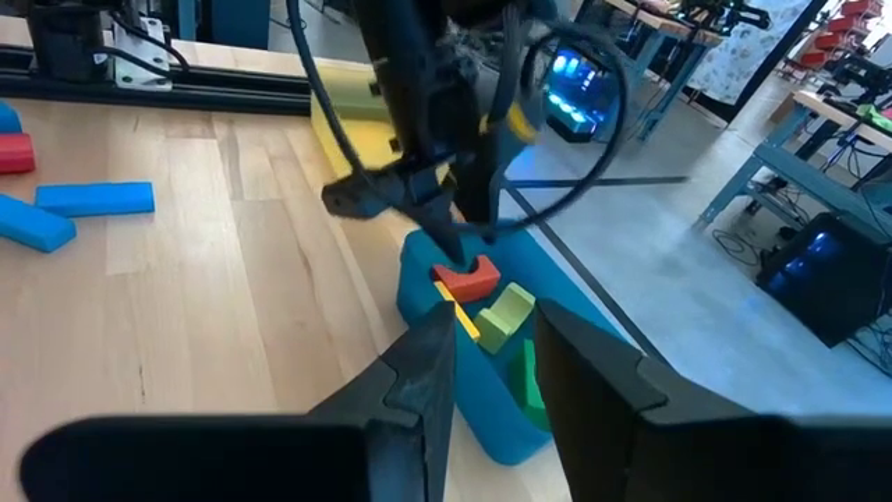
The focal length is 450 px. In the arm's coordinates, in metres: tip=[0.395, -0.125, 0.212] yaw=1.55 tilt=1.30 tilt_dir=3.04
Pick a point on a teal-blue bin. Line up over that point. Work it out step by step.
Teal-blue bin: pixel (509, 437)
Spot straight below the gripper: below the picture
Gap right in the picture ~ 0.086 m
Gap up in the picture ~ 0.085 m
Picture right, in the arm's axes = (cos(yaw), sin(yaw)) = (cos(1.55), sin(1.55)) = (0.021, 1.000)
Picture up, in the arm's axes = (-sin(yaw), cos(yaw)) = (-1.000, 0.021)
Move = gap right * picture right + gap up * picture up = 0.086 * (0.021, 1.000) + 0.085 * (-1.000, 0.021) = (-0.083, 0.088) m
New position = tip + move = (0.395, -0.125) + (-0.083, 0.088) = (0.312, -0.037) m
Distance to move = sqrt((-0.083)**2 + 0.088**2) = 0.121 m
Lined up before the move (within 0.02 m)? 0.121 >= 0.02, so no
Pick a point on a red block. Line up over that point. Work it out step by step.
Red block: pixel (471, 286)
Spot straight below the gripper: below the picture
Gap right in the picture ~ 0.065 m
Gap up in the picture ~ 0.223 m
Picture right, in the arm's axes = (cos(yaw), sin(yaw)) = (cos(1.55), sin(1.55)) = (0.021, 1.000)
Picture up, in the arm's axes = (-sin(yaw), cos(yaw)) = (-1.000, 0.021)
Move = gap right * picture right + gap up * picture up = 0.065 * (0.021, 1.000) + 0.223 * (-1.000, 0.021) = (-0.222, 0.070) m
New position = tip + move = (0.395, -0.125) + (-0.222, 0.070) = (0.173, -0.055) m
Distance to move = sqrt((-0.222)**2 + 0.070**2) = 0.233 m
Lined up before the move (within 0.02 m)? 0.233 >= 0.02, so no
